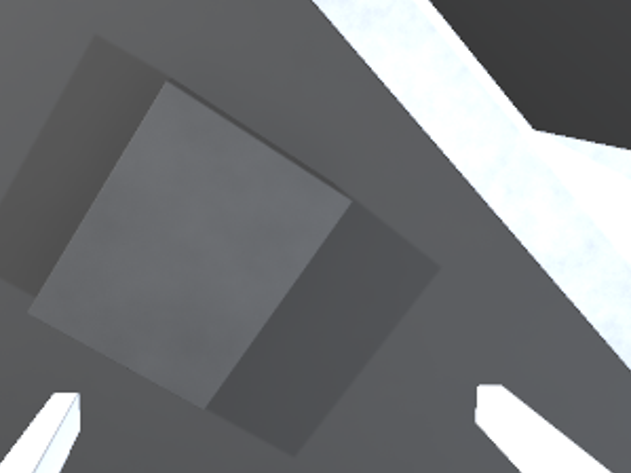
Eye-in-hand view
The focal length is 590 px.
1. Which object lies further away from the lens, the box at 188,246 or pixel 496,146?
Pixel 496,146 lies farther out.
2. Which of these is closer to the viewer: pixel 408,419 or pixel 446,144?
It looks like pixel 408,419 is nearer.
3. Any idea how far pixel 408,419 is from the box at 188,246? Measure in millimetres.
Roughly 274 millimeters in a straight line.
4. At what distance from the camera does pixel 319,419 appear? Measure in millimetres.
Roughly 537 millimeters from the viewpoint.
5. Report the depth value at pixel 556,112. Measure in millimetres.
Approximately 1177 millimeters.
